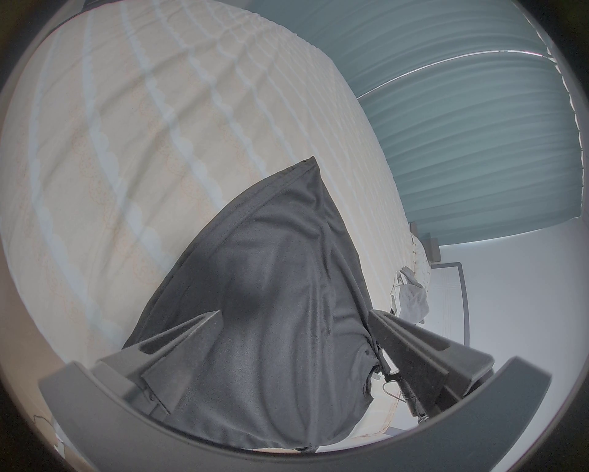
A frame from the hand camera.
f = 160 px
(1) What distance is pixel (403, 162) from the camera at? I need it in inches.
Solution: ~46.5 in
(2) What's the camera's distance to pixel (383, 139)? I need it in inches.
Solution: ~45.5 in
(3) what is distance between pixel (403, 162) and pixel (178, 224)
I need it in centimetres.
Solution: ~164.9 cm
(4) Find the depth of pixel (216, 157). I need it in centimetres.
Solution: ~15.3 cm
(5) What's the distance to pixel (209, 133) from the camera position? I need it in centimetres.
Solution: ~14.8 cm
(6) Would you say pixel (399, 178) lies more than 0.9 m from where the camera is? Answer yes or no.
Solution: Yes
